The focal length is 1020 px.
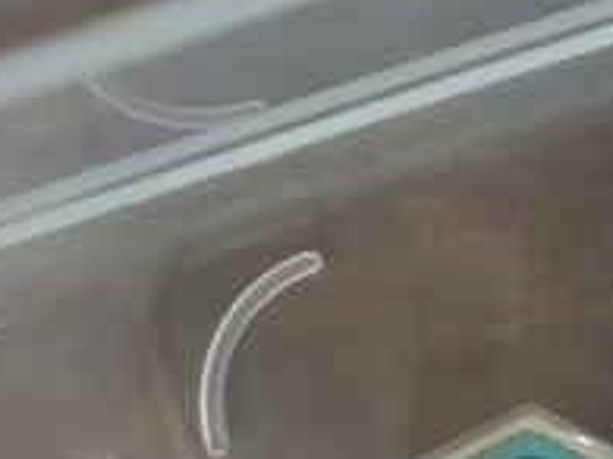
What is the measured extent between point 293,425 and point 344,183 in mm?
34

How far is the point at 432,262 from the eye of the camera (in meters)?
0.137

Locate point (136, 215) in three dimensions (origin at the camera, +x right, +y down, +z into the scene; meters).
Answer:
(-0.022, -0.002, 0.147)

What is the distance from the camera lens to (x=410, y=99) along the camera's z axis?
0.136m

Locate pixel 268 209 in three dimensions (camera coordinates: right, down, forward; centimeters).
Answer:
(-0.4, -0.3, 14.2)

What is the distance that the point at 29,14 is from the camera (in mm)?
148

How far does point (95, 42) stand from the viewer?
146mm

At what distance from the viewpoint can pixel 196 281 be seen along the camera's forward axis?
14.5cm

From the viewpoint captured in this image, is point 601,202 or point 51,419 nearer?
point 601,202

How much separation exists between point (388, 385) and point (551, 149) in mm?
39

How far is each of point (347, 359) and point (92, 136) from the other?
0.148 ft

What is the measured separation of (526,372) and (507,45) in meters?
0.043

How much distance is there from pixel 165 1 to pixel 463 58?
0.131 feet

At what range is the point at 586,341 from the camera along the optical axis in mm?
132

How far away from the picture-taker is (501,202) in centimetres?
13.4

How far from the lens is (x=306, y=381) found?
0.142 metres

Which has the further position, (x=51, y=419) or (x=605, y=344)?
(x=51, y=419)

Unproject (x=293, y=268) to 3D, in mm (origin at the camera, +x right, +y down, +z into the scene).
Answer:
(-1, 5, 141)

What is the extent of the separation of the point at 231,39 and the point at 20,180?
35 millimetres

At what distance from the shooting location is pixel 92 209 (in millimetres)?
148
